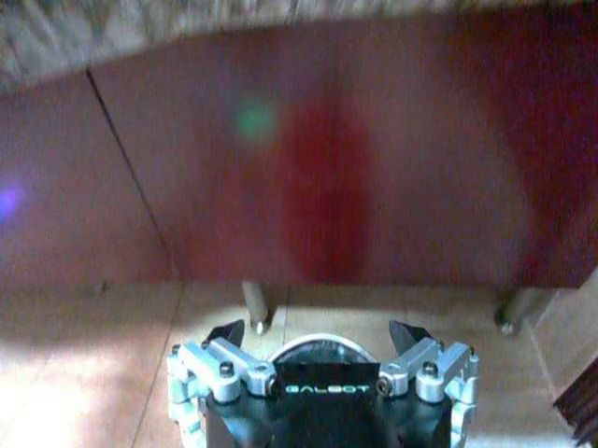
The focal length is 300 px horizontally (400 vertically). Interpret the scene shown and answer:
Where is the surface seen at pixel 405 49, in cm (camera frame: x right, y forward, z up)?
(12.0, 34.3, 15.4)

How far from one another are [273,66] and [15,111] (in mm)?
374

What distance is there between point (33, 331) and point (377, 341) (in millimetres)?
929

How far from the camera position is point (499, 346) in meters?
0.692

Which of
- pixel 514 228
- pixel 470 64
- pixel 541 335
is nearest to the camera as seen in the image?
pixel 470 64

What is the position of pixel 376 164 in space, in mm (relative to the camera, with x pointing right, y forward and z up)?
(107, 432, 70)

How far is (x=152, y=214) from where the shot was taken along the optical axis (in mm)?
519

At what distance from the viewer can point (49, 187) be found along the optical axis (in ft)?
1.644

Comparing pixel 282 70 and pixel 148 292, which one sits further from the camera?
pixel 148 292

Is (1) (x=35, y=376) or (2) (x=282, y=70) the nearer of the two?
(2) (x=282, y=70)

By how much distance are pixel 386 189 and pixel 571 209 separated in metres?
0.275

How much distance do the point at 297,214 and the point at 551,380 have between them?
0.609 metres

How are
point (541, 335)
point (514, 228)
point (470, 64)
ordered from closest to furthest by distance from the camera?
point (470, 64) < point (514, 228) < point (541, 335)

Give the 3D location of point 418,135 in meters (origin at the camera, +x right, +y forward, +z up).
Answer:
(0.156, 0.402, 0.094)

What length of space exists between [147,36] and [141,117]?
0.151 m

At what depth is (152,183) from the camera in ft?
1.581

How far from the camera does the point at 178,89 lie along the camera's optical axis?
390 millimetres

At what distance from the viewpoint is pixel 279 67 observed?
1.201 feet

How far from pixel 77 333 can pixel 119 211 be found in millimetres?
486

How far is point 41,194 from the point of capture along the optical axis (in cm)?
51.1

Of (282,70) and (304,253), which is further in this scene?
(304,253)

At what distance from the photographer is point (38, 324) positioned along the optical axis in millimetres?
851

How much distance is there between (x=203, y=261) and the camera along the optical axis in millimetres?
582
